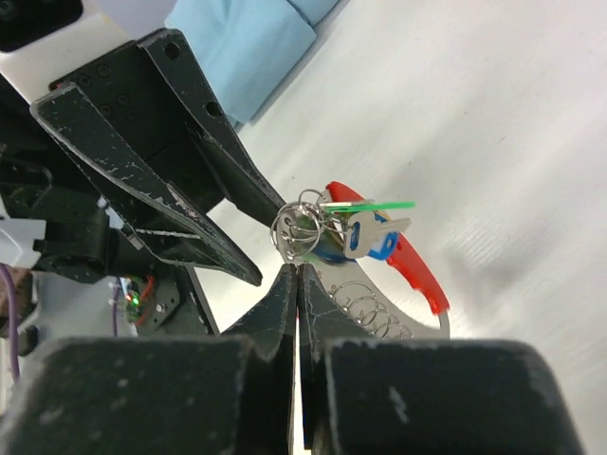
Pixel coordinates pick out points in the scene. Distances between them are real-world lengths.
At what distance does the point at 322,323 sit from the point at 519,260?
0.22m

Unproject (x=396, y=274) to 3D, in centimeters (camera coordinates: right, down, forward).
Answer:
(7.6, 3.7, 30.1)

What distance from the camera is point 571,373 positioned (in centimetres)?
22.1

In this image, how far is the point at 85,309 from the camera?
60.3 cm

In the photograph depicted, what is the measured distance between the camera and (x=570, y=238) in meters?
0.24

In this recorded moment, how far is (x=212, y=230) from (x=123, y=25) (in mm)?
552

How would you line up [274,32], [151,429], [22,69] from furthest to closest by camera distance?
1. [274,32]
2. [22,69]
3. [151,429]

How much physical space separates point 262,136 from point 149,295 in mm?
254

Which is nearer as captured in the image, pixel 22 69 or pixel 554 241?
pixel 22 69

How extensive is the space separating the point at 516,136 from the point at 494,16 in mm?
109

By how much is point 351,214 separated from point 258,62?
0.990 feet

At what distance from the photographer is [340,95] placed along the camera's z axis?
0.38 m

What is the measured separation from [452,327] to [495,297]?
37 millimetres

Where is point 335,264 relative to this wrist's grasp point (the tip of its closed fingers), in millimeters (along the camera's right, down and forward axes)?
(17, 0, 25)

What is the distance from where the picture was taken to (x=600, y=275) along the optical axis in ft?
0.73

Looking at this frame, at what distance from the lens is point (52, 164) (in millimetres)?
263

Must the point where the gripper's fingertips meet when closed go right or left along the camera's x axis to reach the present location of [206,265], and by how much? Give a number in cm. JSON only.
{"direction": "left", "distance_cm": 5.0}

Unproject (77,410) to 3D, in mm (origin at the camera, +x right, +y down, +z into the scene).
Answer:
(-19, 15, 31)

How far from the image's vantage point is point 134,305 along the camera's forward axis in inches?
19.50

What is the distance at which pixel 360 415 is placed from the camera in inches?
1.20

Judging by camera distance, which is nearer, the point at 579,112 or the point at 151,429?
the point at 151,429

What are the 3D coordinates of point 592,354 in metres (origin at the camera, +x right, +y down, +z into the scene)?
(0.171, 0.075, 0.217)

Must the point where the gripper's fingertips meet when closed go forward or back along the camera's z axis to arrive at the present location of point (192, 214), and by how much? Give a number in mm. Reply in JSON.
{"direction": "forward", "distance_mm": 19}

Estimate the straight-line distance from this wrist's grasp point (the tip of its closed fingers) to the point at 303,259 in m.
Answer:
0.02

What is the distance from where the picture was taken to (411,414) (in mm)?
31

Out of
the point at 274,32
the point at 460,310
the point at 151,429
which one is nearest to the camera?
the point at 151,429
